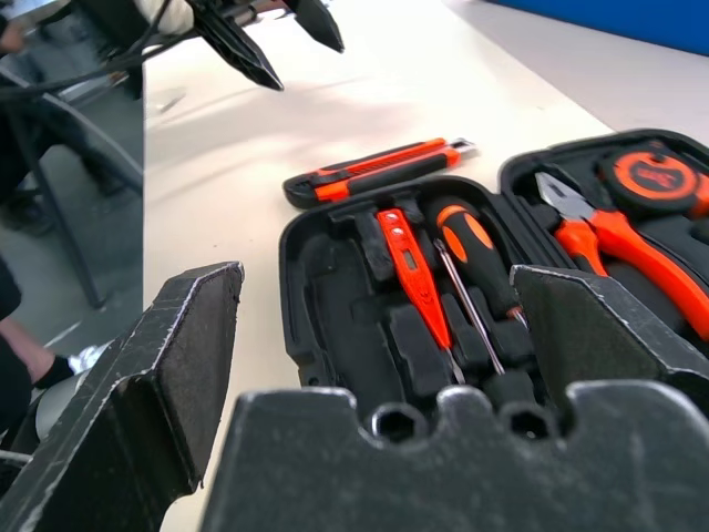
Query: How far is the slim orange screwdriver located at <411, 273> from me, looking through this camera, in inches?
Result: Relative to the camera, the slim orange screwdriver located at <411, 273> sits at a depth of 10.0 inches.
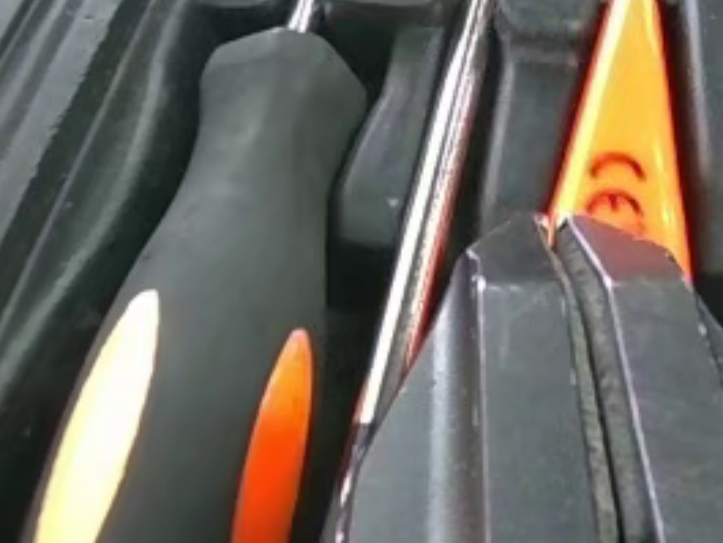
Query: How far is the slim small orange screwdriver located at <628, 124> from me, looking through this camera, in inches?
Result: Relative to the camera, the slim small orange screwdriver located at <628, 124> sits at a depth of 4.5 inches.
